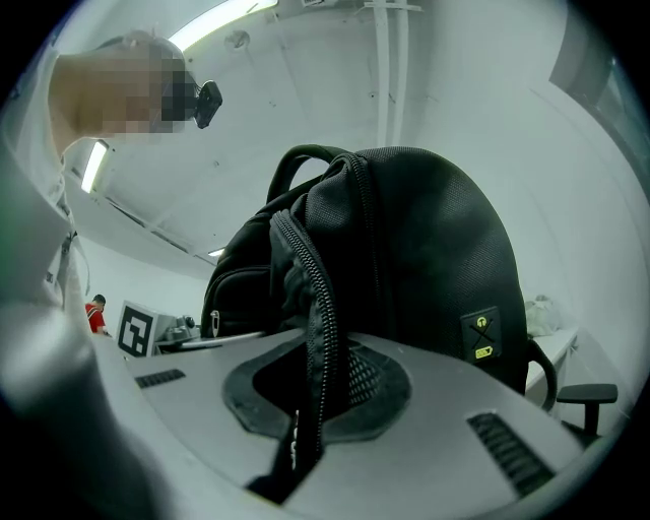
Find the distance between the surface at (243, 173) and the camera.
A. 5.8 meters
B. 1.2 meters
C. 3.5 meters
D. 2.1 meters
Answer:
D
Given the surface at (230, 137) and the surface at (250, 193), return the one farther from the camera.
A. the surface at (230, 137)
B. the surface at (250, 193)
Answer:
B
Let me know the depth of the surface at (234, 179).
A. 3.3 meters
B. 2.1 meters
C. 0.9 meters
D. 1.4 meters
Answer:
B
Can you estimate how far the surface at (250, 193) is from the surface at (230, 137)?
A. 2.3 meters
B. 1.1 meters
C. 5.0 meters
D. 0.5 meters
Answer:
B
